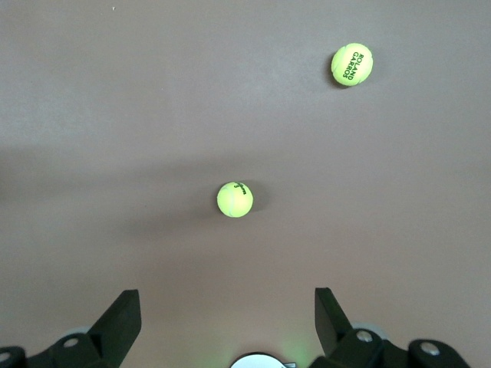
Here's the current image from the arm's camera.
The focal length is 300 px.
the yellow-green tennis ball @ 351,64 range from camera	48.5cm
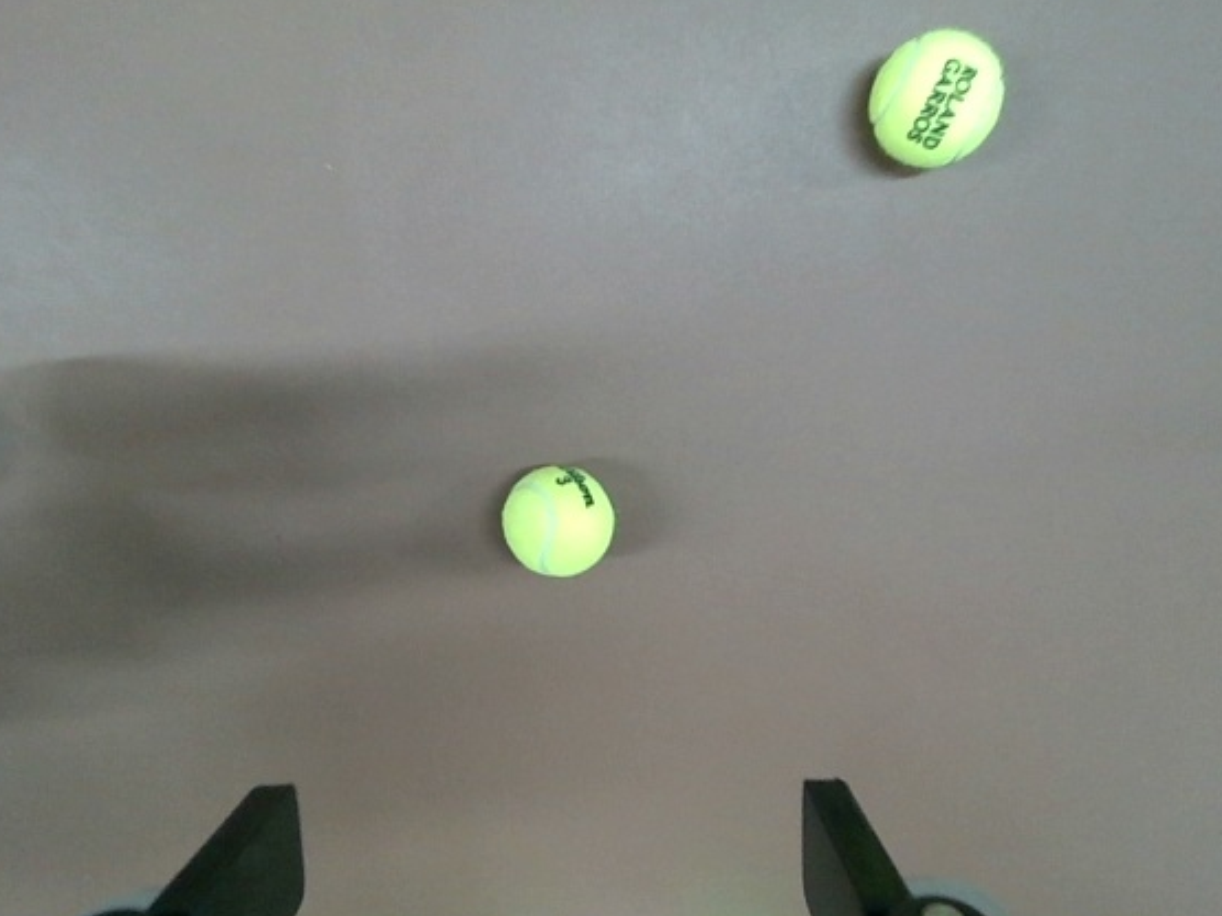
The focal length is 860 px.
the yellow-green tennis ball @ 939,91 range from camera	43.2cm
